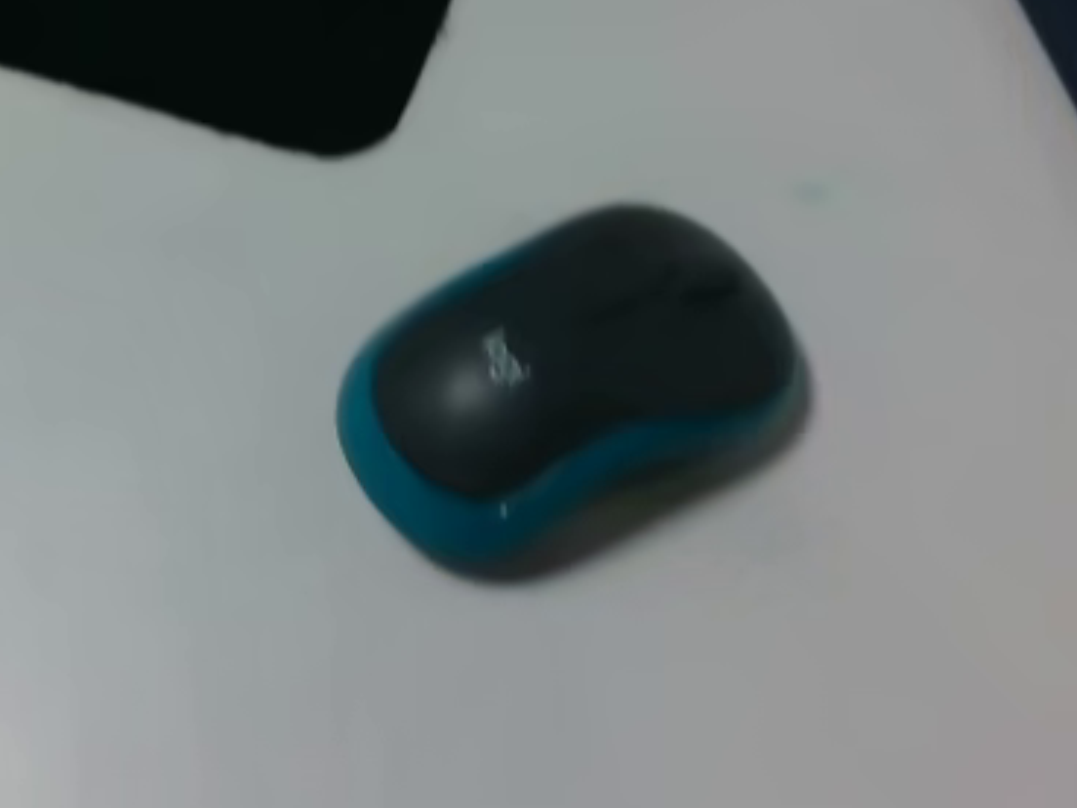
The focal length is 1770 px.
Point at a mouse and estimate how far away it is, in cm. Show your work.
Pixel: (610, 355)
Opposite edges: (352, 470), (768, 290)
Span in pixels = √((768 - 352)² + (470 - 290)²) = 453 px
Real span ≈ 9.4 cm
Distance = focal length · real span / span in pixels = 1770 · 9.4 / 453 = 36.7 cm
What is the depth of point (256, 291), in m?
0.394
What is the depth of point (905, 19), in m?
0.422
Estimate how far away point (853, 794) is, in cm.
33.4
